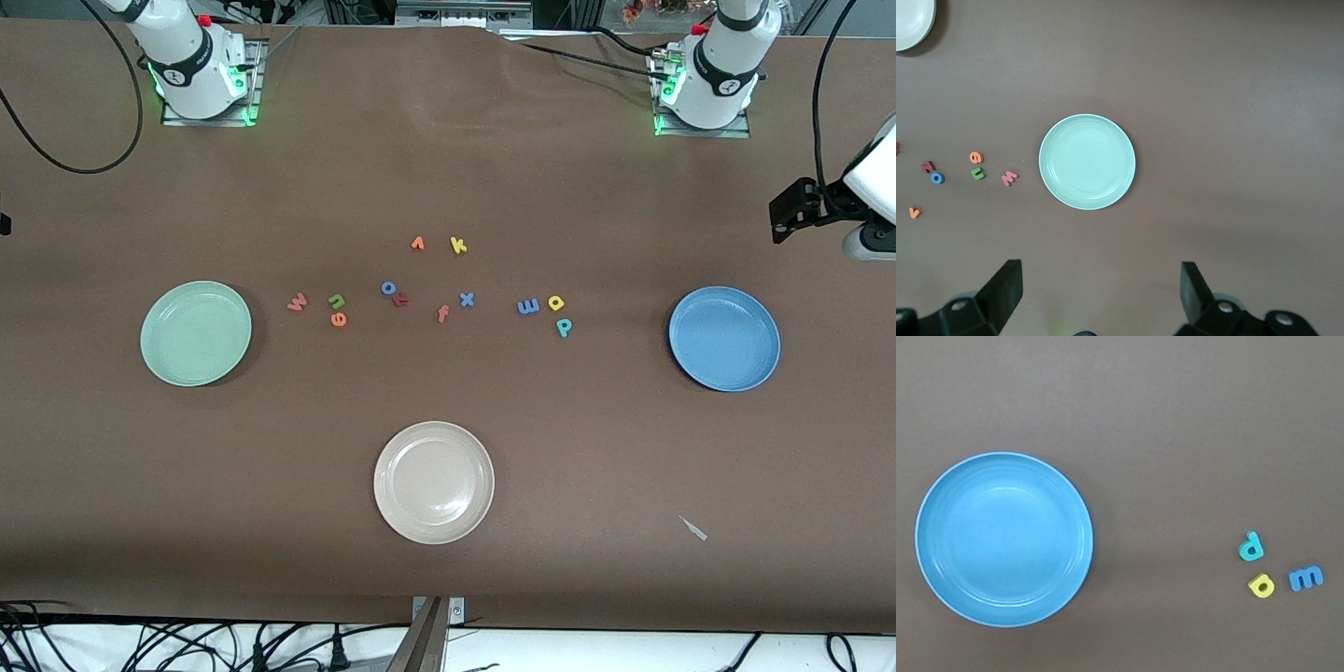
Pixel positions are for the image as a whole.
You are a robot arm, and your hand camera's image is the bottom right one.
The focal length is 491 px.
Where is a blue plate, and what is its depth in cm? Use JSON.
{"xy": [1006, 539], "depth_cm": 56.1}
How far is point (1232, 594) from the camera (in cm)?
57.3
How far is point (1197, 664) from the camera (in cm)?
58.5
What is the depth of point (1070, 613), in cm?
57.9
